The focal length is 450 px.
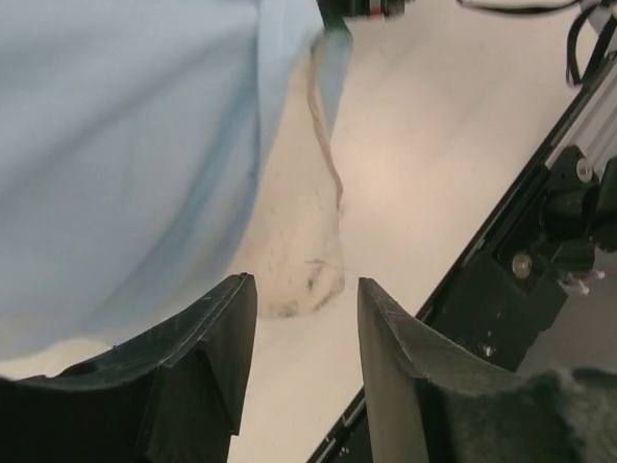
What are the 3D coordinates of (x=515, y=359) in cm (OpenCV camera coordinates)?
(23.6, 14.6, 50.7)

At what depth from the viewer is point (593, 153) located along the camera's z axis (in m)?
0.587

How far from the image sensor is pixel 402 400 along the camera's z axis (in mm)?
66

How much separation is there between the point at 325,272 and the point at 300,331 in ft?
0.408

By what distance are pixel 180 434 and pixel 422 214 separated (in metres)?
0.425

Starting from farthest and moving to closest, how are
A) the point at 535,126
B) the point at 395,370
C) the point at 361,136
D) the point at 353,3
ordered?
1. the point at 535,126
2. the point at 361,136
3. the point at 353,3
4. the point at 395,370

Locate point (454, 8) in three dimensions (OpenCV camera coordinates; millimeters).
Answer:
(165, -250, 503)

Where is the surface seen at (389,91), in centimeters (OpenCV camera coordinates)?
(8.3, -14.4, 46.3)

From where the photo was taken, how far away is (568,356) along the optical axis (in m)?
0.546

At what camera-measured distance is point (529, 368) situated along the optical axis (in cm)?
51.7

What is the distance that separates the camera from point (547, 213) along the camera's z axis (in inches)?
20.23

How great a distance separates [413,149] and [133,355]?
1.403 feet

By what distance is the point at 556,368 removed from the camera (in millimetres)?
534

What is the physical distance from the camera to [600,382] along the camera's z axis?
1.27 inches

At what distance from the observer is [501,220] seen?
51.2cm

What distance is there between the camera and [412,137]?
1.548 ft

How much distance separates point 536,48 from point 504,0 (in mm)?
71

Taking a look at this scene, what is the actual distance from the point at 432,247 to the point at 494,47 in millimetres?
255

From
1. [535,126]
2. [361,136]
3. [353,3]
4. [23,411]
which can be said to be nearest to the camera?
[23,411]

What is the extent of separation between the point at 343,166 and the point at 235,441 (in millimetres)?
266

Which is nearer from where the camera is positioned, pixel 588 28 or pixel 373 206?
pixel 373 206

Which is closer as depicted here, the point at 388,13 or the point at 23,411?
the point at 23,411

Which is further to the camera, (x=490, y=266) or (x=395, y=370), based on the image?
(x=490, y=266)
